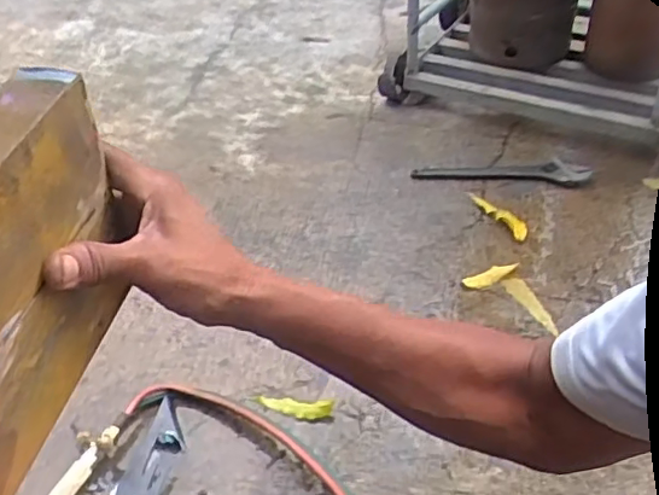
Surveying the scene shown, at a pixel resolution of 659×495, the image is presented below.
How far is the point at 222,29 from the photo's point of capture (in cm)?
200.7

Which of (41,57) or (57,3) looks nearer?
(41,57)

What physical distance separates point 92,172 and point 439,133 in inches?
47.06

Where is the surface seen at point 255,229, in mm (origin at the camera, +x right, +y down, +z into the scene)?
(-149, -35, 1376)

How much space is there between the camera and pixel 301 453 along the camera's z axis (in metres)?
0.98

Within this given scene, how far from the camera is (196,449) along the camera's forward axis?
3.352 ft

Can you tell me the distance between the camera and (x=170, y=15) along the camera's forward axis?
211.4 cm

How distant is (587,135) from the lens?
1.35m

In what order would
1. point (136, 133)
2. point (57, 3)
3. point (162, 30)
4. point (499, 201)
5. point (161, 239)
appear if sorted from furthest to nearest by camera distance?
1. point (57, 3)
2. point (162, 30)
3. point (136, 133)
4. point (499, 201)
5. point (161, 239)

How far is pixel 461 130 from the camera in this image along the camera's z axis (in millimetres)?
1489

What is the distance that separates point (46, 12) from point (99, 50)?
60.2 cm

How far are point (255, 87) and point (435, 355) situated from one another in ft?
4.56

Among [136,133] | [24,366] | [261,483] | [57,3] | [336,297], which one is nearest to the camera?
[24,366]

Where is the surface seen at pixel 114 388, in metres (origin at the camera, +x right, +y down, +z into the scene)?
(-0.354, 0.231, 1.131)

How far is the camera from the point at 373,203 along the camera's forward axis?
1.37 meters

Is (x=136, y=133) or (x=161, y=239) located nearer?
(x=161, y=239)

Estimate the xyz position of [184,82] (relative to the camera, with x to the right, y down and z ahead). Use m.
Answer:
(-0.392, -0.444, 1.852)

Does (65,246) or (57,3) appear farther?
(57,3)

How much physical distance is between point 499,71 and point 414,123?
8.60 inches

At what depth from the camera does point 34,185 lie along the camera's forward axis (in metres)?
0.34

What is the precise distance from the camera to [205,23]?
2.04m

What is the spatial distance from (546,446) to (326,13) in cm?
169.1

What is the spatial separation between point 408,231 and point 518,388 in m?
0.86
